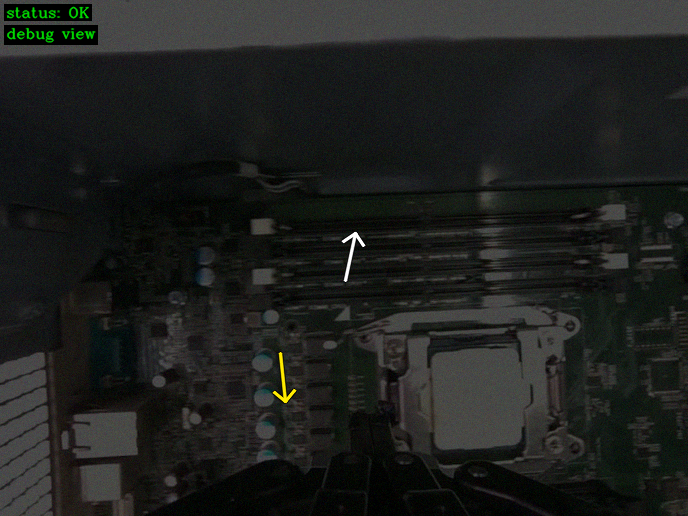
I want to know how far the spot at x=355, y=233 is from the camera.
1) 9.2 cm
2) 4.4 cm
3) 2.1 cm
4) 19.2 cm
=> 4
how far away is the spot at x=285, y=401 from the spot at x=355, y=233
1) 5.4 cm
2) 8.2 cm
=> 2
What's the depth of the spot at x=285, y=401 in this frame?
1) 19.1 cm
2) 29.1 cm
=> 1
